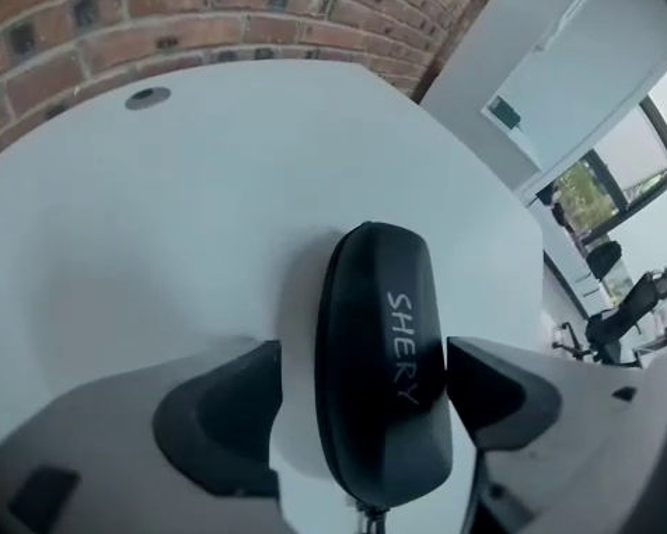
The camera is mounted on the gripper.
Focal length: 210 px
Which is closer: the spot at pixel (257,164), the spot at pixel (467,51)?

spot at pixel (257,164)

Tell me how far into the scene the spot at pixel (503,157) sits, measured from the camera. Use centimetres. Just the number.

62.7

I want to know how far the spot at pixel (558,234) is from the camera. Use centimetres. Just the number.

145.6

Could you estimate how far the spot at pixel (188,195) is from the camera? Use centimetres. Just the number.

14.5

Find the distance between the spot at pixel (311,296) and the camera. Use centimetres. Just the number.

14.6

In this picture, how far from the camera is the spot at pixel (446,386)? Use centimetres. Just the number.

10.0

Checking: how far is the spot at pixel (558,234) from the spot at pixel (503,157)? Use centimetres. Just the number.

183.9

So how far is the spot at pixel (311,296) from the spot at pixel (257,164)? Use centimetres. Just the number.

12.9

